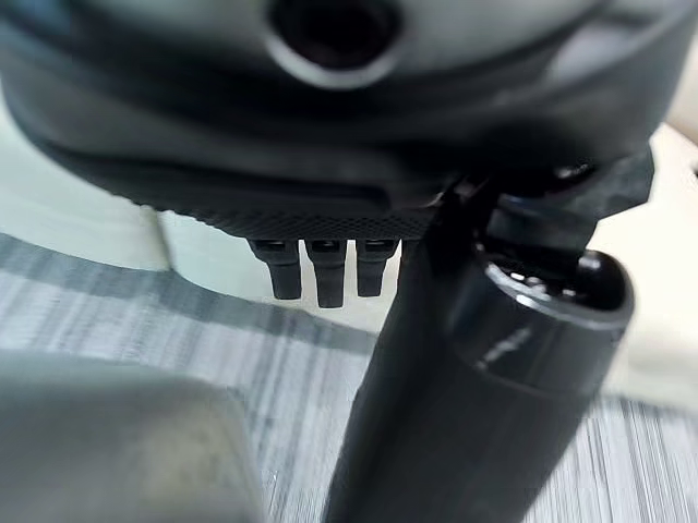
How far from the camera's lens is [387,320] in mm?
79

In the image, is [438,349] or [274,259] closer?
[438,349]

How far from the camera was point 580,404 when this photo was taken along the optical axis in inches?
2.44

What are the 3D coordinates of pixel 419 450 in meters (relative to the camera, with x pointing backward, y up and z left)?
(-0.070, -0.037, -0.012)

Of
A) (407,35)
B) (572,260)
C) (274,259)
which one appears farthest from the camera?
(274,259)

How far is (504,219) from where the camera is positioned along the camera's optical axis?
2.25 inches

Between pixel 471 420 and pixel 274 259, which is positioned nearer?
pixel 471 420

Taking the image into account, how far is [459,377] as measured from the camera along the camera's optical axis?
6.2 centimetres

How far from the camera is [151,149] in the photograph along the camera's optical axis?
0.05m

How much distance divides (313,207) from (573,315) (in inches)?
1.96

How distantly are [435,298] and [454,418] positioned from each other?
24 millimetres

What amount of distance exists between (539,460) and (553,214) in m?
0.05

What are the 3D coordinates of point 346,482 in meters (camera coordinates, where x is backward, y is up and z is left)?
(-0.089, -0.056, 0.005)

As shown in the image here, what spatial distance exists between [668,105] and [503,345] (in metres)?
0.05

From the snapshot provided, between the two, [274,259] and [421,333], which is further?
[274,259]

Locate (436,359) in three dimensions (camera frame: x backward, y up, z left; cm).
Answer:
(-6.3, -1.6, -1.4)

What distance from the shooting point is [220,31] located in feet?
0.13

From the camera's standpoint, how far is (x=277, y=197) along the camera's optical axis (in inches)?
2.41

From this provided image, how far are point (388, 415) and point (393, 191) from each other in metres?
0.05

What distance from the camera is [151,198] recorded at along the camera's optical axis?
6.2 cm

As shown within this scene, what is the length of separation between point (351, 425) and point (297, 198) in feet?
0.20

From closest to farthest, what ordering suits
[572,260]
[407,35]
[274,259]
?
[407,35]
[572,260]
[274,259]

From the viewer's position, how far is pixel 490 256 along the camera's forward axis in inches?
2.42
